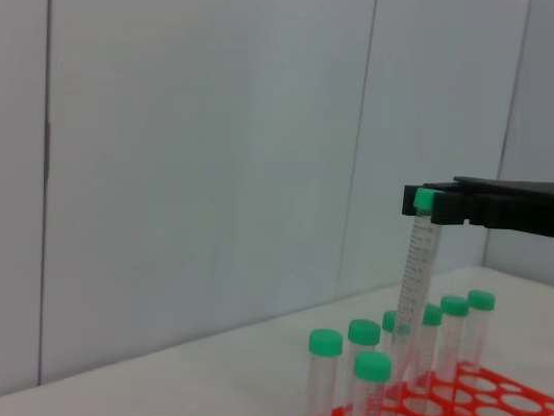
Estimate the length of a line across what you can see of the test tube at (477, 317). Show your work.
Actual span ≈ 5.8 cm
Edges: (469, 361), (483, 291)
Apparent span = √((483 - 469)² + (361 - 291)²) = 71 px
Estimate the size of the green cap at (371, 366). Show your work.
Actual span ≈ 2.0 cm
Edges: (354, 366), (391, 366)
Apparent span = 391 - 354 = 37 px
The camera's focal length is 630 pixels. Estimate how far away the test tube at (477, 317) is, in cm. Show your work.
Distance = focal length · actual span / apparent span = 630 · 5.8 / 71 = 51.5 cm
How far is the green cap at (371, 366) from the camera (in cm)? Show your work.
Distance = focal length · actual span / apparent span = 630 · 2.0 / 37 = 34.1 cm
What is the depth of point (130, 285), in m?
0.578
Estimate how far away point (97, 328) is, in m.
0.566
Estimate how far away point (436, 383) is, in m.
0.490
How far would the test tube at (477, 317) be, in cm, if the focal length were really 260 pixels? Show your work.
Distance = focal length · actual span / apparent span = 260 · 5.8 / 71 = 21.2 cm
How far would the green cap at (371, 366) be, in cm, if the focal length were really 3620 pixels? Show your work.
Distance = focal length · actual span / apparent span = 3620 · 2.0 / 37 = 195.7 cm
